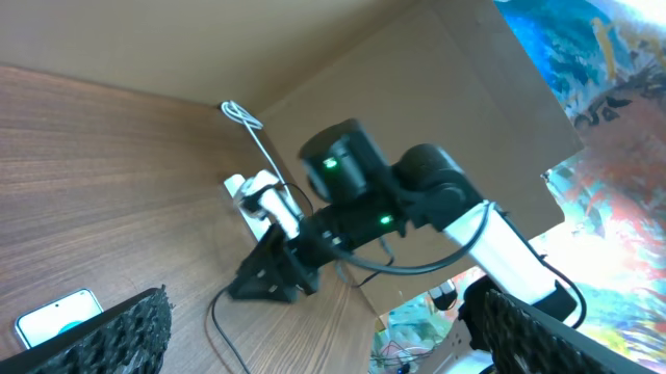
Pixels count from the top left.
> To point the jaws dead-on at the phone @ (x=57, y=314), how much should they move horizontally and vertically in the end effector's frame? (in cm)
left: 26.1 cm, down: 17.4 cm
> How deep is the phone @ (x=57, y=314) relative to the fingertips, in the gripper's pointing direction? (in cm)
15.9 cm
